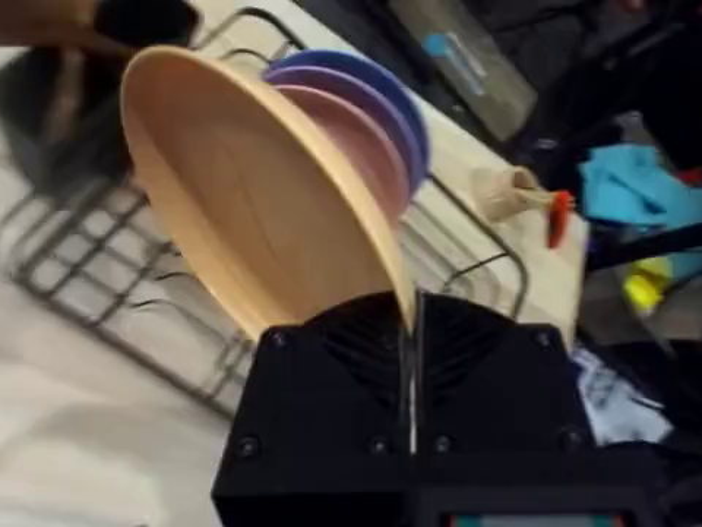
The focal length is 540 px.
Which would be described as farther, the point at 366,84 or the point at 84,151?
the point at 366,84

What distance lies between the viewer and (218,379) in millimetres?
488

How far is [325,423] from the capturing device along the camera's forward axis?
0.417 feet

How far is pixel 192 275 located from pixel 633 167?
72.97 inches

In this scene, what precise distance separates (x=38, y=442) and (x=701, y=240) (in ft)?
4.67

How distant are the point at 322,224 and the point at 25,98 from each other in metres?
0.26

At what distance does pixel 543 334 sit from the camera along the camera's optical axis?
15.4cm

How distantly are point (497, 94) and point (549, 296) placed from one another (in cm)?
141.7

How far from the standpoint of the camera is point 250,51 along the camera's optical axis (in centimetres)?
57.3

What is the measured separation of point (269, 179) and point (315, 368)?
10.6 centimetres

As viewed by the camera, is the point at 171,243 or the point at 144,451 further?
the point at 171,243

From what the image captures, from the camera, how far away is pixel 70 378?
0.44 m

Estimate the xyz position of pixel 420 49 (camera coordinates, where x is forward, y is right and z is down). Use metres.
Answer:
(1.878, 0.247, -0.764)

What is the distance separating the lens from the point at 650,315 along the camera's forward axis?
5.840 ft

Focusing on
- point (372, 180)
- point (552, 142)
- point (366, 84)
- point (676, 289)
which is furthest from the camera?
point (552, 142)

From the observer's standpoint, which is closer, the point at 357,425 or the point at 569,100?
the point at 357,425

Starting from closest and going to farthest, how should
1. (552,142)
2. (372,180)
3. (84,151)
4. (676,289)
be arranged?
(84,151)
(372,180)
(676,289)
(552,142)

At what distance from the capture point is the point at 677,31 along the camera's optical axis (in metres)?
1.93

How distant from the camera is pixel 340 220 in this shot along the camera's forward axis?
219mm

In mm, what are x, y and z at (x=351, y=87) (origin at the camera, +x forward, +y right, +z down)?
(424, 1, -140)

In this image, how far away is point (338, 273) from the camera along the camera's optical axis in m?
0.23

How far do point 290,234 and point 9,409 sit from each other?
30.5cm

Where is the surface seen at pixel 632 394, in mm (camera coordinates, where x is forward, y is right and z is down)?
(2039, 1119, 523)
